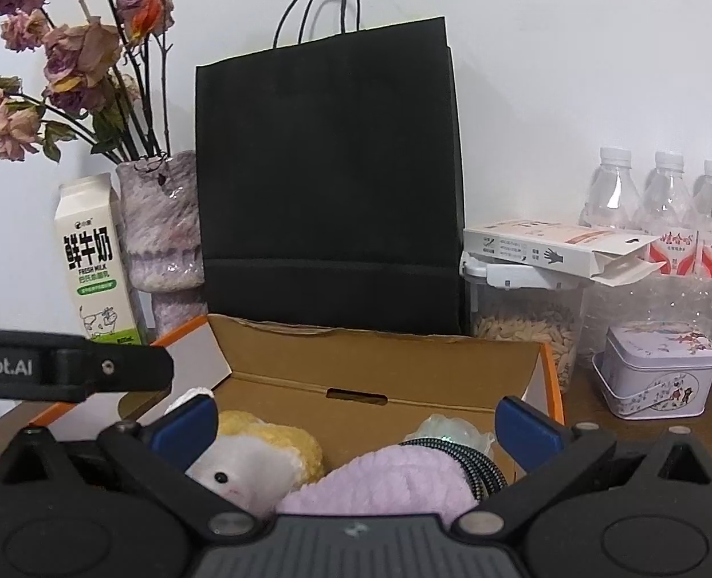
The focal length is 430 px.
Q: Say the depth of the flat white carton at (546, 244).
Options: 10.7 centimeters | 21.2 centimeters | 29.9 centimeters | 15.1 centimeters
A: 29.9 centimeters
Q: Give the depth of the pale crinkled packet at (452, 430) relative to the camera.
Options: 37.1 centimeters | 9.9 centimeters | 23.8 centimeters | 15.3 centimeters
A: 23.8 centimeters
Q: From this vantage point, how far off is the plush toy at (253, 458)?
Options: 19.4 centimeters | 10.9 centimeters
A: 19.4 centimeters
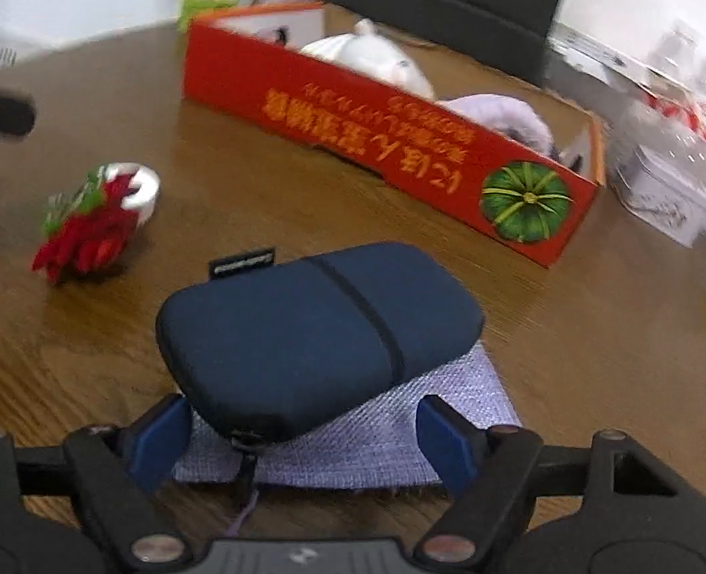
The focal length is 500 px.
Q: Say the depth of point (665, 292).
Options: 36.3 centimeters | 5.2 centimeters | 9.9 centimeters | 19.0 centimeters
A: 36.3 centimeters
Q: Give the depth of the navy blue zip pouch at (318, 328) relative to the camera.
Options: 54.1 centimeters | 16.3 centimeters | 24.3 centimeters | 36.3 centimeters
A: 16.3 centimeters
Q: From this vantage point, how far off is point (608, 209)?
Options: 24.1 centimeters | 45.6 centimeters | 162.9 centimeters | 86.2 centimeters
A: 45.6 centimeters
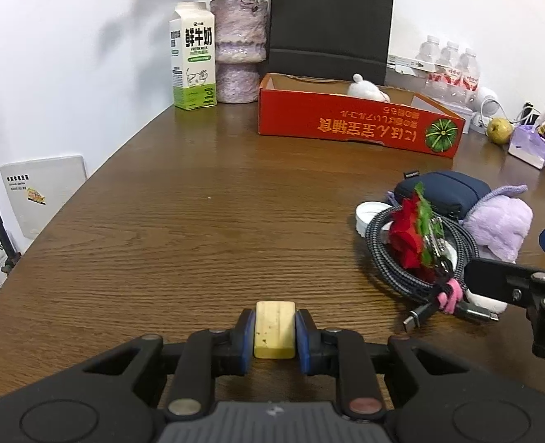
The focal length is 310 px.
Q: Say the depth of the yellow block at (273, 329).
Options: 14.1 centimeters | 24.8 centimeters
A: 14.1 centimeters
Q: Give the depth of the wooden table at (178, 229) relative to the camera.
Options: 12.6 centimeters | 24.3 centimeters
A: 24.3 centimeters
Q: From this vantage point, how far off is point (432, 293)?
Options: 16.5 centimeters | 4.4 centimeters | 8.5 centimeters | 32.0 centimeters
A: 16.5 centimeters
